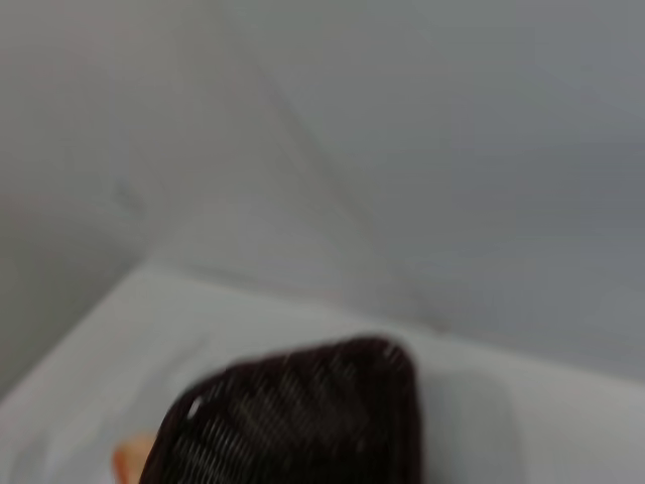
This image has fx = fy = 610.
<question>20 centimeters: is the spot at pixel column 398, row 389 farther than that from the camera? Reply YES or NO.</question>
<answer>YES</answer>
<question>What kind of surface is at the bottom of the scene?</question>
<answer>A plain white surface</answer>
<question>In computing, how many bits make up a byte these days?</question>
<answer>Eight bits</answer>
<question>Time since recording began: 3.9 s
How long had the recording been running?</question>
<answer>It had been running for 3.9 seconds.</answer>
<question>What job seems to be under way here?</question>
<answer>The task isn't clear from this photo alone.</answer>
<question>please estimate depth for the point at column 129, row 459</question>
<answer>That's 52.0 centimeters.</answer>
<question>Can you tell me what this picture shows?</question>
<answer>A blurry close view of a dark brown, ribbed object with a small bit of something orange beside it, in front of plain pale walls and a white surface.</answer>
